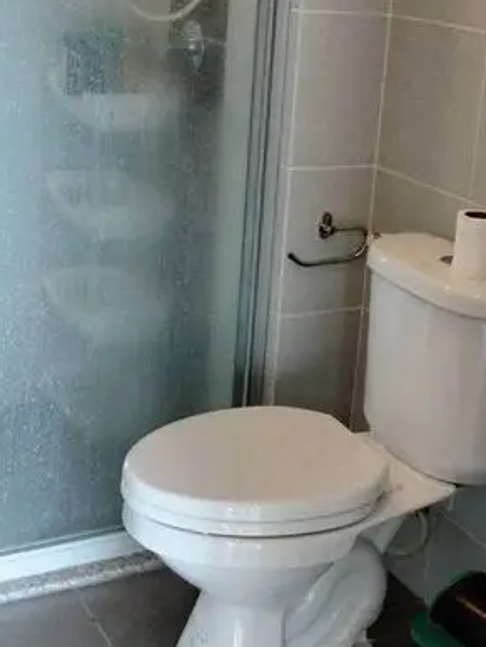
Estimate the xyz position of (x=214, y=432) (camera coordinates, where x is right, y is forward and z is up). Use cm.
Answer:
(-5, 217, -19)

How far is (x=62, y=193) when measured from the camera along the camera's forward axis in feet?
7.48

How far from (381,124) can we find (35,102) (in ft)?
2.35

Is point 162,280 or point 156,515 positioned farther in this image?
point 162,280

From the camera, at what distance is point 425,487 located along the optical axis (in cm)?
214

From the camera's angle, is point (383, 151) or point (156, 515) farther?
point (383, 151)

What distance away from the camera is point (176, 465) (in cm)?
203

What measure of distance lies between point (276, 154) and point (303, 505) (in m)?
0.79

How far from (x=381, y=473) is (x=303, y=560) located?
0.21 meters

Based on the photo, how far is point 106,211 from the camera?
2342mm

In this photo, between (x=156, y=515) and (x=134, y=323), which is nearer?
(x=156, y=515)

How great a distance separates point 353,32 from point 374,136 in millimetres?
225

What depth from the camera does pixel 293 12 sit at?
2.31m

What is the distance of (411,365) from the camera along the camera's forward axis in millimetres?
2131

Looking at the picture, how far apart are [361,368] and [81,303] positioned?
641 mm

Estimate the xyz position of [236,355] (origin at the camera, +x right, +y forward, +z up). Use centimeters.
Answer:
(-1, 258, -7)

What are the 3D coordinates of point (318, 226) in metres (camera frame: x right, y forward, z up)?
(0.16, 2.47, 0.20)

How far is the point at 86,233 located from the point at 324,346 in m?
0.59

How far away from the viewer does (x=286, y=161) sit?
2398 mm

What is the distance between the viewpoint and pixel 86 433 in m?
2.48

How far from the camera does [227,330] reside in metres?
2.57
